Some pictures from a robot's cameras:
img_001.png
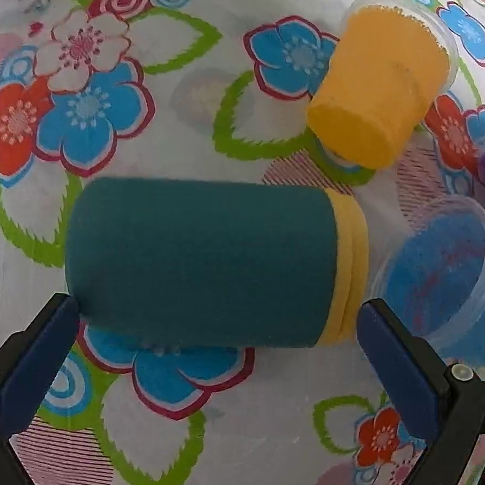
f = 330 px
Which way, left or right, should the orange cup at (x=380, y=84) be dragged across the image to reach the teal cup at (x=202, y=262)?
left
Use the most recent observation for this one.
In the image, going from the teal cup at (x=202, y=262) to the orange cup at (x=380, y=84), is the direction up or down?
up
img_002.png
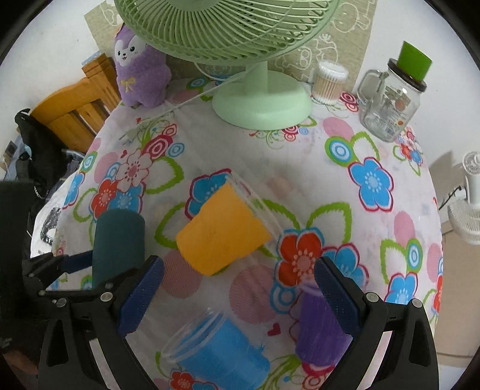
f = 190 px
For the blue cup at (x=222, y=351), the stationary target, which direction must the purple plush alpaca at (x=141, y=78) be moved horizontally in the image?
right
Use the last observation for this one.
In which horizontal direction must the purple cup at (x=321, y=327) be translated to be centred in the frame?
left
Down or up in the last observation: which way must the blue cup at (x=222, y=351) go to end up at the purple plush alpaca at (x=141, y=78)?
up
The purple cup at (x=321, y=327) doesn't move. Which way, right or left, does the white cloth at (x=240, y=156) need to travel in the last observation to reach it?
right
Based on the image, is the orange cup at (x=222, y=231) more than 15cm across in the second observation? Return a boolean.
False
